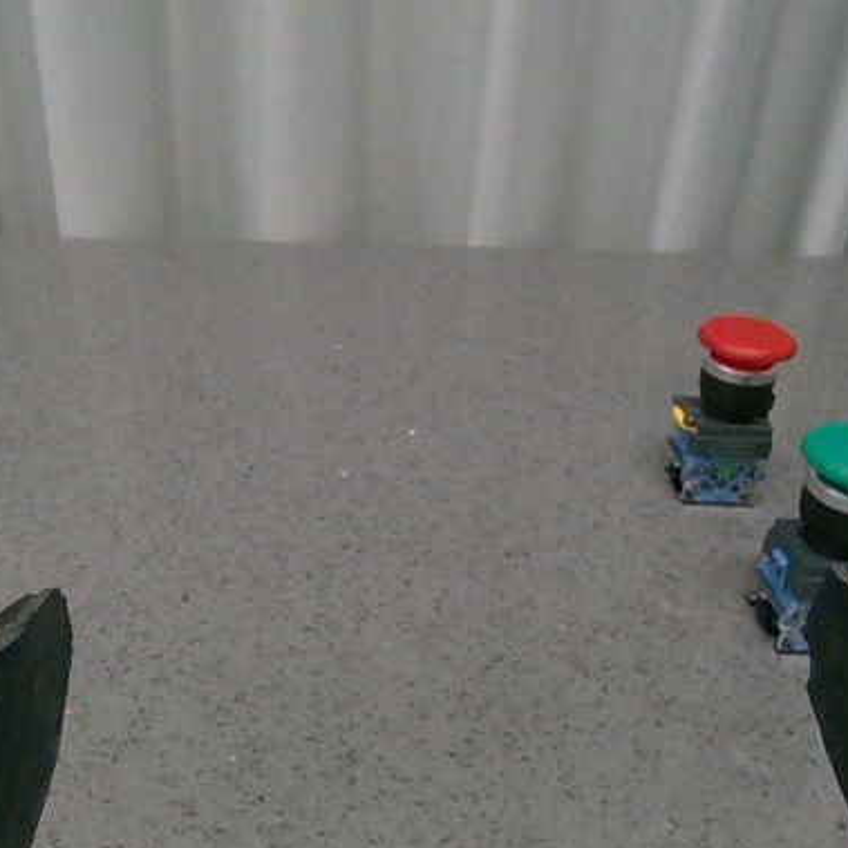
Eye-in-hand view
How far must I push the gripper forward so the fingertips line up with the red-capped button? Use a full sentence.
Ignoring sideways offset, the red-capped button is ahead of the fingertips along the gripper's pointing direction by 24.3 centimeters.
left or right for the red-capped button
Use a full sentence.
Relative to the gripper, the red-capped button is on the right.
